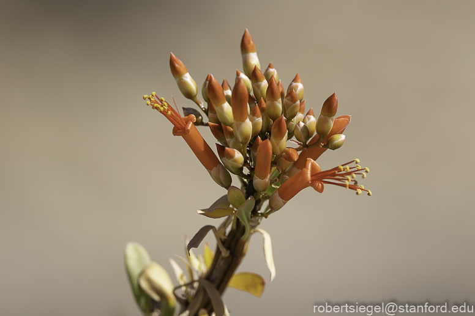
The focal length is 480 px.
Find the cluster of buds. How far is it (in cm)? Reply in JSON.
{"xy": [261, 130], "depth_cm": 13.1}
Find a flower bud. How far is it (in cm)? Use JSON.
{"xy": [241, 113], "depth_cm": 11.8}
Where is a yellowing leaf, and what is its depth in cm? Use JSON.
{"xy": [248, 283], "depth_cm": 15.1}
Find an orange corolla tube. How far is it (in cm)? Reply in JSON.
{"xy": [193, 140], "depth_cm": 13.2}
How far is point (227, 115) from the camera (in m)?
0.12
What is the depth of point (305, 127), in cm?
12.7
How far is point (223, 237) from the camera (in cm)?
13.3
